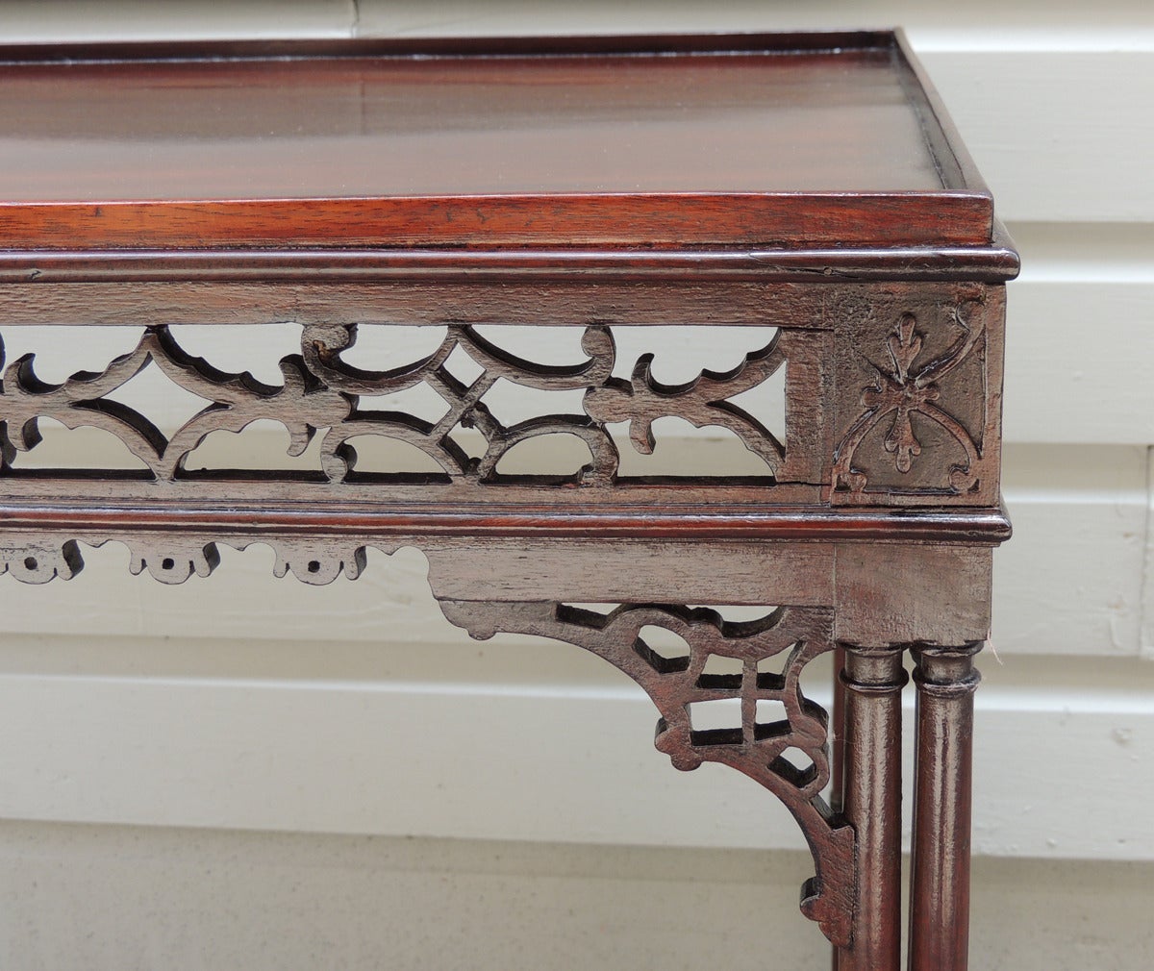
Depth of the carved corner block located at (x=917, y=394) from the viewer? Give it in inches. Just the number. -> 23.9
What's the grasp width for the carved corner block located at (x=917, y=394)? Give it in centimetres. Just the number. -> 5.4
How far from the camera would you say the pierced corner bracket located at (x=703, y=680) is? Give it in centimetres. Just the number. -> 67.4
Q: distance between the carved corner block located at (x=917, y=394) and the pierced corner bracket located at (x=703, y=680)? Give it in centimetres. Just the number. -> 13.5
